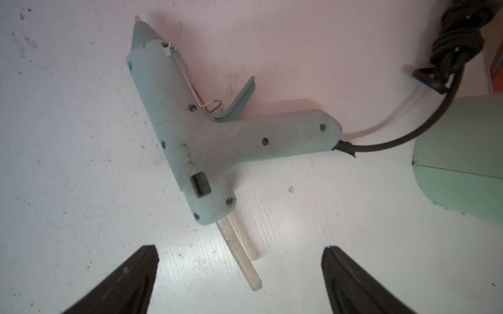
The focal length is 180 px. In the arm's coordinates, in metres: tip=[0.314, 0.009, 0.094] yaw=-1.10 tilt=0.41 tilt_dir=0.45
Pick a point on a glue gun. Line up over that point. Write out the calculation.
Glue gun: at (208, 140)
Going straight down, the gripper lands at: (243, 204)
Gap right in the picture ≈ -0.030 m
Gap up in the picture ≈ 0.061 m
Picture right, in the arm's axes = (cos(yaw), sin(yaw)) = (cos(-1.10), sin(-1.10)) = (0.454, -0.891)
Picture up, in the arm's axes = (-sin(yaw), cos(yaw)) = (0.891, 0.454)
Move = gap right · picture right + gap up · picture up = -0.030 · (0.454, -0.891) + 0.061 · (0.891, 0.454) = (0.041, 0.054) m
Goal = tip + move = (0.314, 0.009) + (0.041, 0.054) = (0.355, 0.063) m
Length of the move = √(0.041² + 0.054²) = 0.068 m
Already lined up (within 0.02 m)? 0.068 ≥ 0.02, so no
